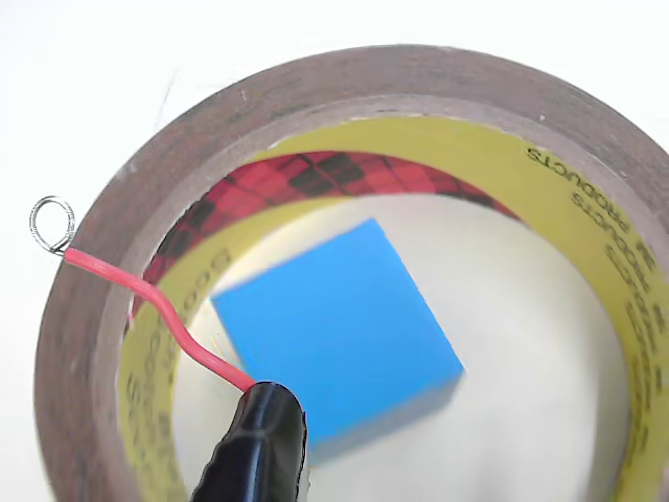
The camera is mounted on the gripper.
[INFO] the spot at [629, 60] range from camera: 258 mm
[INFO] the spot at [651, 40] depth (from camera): 262 mm
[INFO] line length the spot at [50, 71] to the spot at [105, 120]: 43 mm
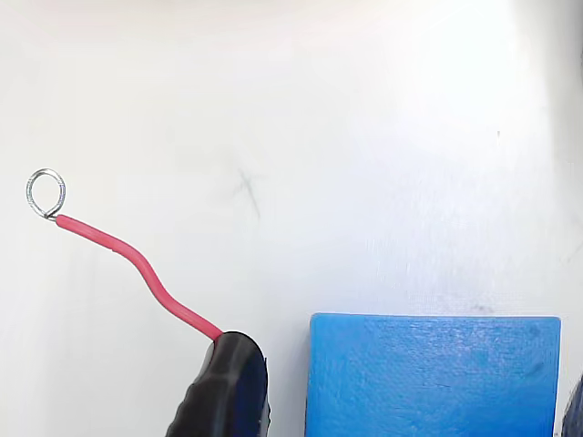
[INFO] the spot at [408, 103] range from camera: 175 mm
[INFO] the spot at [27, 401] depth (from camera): 160 mm
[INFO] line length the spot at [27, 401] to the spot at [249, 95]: 113 mm
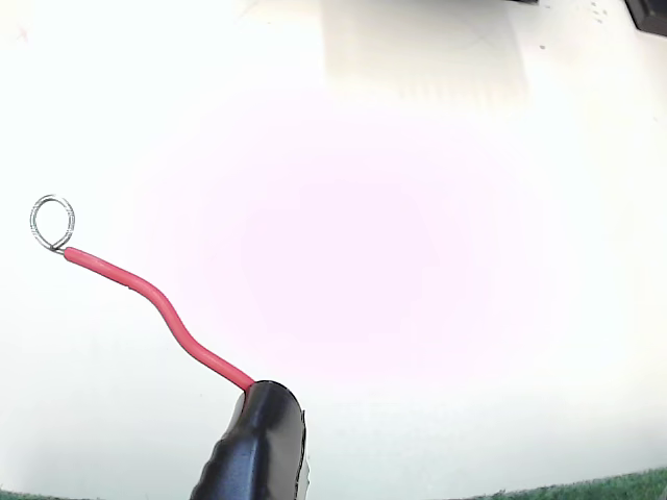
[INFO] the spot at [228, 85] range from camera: 277 mm
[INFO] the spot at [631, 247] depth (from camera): 267 mm
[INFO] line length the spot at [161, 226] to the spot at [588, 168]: 170 mm
